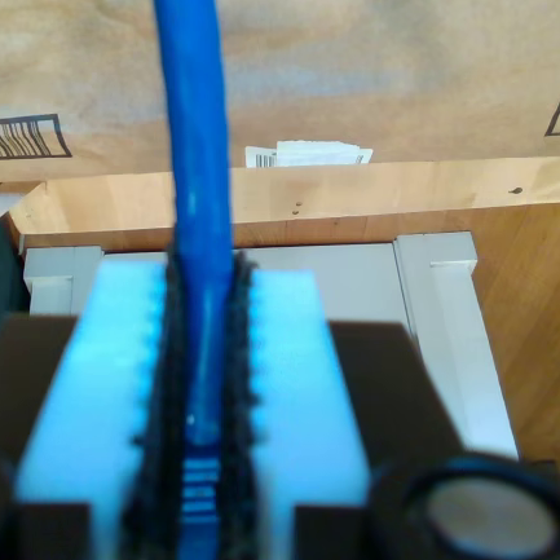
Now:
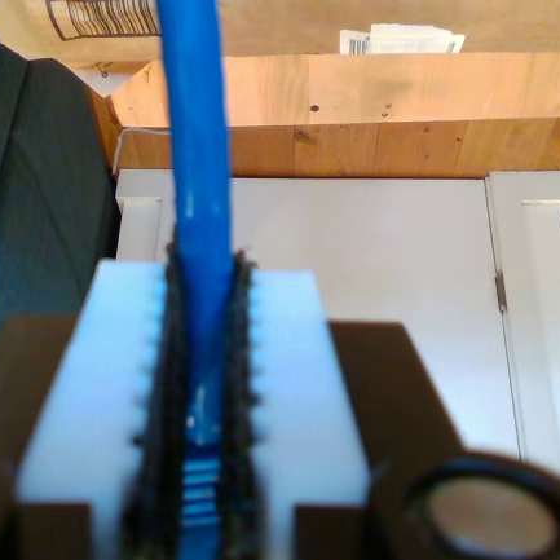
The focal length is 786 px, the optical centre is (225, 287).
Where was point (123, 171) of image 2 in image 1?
[31, 250]
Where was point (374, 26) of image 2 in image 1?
[280, 143]
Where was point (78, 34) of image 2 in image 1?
out of view
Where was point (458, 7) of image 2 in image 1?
[365, 124]
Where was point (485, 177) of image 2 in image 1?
[393, 241]
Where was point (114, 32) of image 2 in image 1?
[2, 155]
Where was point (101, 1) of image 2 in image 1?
out of view
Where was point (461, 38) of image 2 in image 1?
[368, 151]
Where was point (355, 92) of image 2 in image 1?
[263, 193]
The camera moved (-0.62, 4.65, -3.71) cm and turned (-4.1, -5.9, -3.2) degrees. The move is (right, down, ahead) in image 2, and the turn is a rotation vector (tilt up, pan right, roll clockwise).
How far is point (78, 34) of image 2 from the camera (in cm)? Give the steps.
Match in image 1: out of view, so can't triangulate
Depth by eye ~ 51.9 cm
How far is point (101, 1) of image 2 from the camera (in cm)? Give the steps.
Match in image 1: out of view, so can't triangulate
Depth by eye ~ 48.8 cm
